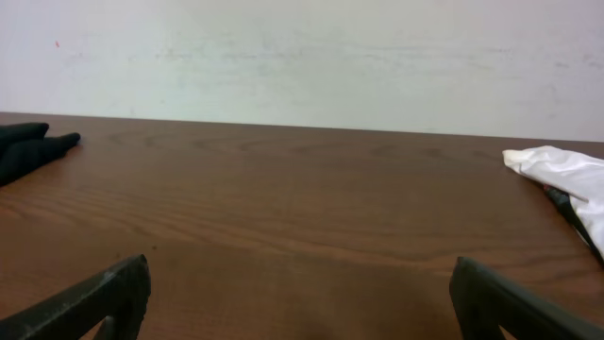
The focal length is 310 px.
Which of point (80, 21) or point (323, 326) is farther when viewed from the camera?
point (80, 21)

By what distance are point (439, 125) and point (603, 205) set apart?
0.907 ft

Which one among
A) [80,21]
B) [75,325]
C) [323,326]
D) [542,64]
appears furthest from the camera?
[80,21]

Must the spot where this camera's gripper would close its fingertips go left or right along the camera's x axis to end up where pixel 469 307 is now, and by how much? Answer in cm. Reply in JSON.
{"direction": "right", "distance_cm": 4.8}

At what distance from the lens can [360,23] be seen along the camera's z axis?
0.51m

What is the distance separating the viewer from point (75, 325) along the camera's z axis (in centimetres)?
6.5

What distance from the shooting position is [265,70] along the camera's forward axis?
1.924ft

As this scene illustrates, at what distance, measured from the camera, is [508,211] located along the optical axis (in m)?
0.38

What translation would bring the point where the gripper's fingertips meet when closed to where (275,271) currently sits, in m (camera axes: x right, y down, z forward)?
(-0.024, 0.069, 0.214)

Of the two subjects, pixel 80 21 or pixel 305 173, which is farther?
pixel 80 21

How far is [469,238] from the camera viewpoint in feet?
1.11

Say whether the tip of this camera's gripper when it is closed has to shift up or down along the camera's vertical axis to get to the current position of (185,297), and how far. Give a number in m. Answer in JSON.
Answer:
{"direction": "down", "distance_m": 0.086}

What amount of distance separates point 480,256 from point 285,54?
445 millimetres

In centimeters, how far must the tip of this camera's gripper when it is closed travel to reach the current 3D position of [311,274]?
22.1

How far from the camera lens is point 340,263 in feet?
1.03

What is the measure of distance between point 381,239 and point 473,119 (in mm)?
351

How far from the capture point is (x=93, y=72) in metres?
0.67

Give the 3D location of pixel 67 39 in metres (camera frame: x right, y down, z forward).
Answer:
(-0.494, -0.276, 0.646)

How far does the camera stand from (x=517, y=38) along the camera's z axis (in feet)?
1.58

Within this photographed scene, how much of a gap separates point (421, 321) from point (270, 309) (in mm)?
130

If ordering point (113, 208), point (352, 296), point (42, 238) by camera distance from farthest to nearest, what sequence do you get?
point (113, 208), point (42, 238), point (352, 296)

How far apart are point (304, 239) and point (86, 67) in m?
0.65

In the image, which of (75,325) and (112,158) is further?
(112,158)

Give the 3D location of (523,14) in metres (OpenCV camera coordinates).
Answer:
(0.344, -0.237, 0.466)

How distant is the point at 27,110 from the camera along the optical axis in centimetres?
77.0

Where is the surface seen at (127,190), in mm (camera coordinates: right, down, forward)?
(-252, 32, 448)

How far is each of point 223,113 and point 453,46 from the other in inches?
17.78
